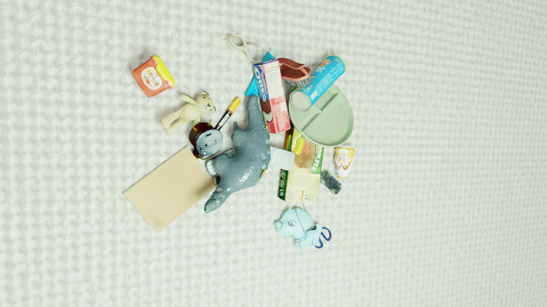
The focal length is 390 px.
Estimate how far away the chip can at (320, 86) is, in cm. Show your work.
Edges: (341, 58), (294, 106)
Physical size parallel to the image plane ≈ 20.0 cm
Size in the image = √((341 - 294)² + (106 - 58)²) = 67 px
Depth = focal length · physical size / size in the image = 390 · 20.0 / 67 = 116.4 cm
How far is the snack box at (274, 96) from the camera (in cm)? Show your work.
Edges: (265, 61), (279, 133)
Physical size parallel to the image plane ≈ 21.2 cm
Size in the image = √((279 - 265)² + (133 - 61)²) = 73 px
Depth = focal length · physical size / size in the image = 390 · 21.2 / 73 = 113.3 cm
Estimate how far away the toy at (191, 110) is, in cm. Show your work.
Edges: (162, 126), (208, 93)
Physical size parallel to the image plane ≈ 15.0 cm
Size in the image = √((208 - 162)² + (126 - 93)²) = 57 px
Depth = focal length · physical size / size in the image = 390 · 15.0 / 57 = 102.6 cm
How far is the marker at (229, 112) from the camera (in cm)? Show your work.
Edges: (239, 98), (216, 129)
Physical size parallel to the image plane ≈ 11.1 cm
Size in the image = √((239 - 216)² + (129 - 98)²) = 39 px
Depth = focal length · physical size / size in the image = 390 · 11.1 / 39 = 111.0 cm
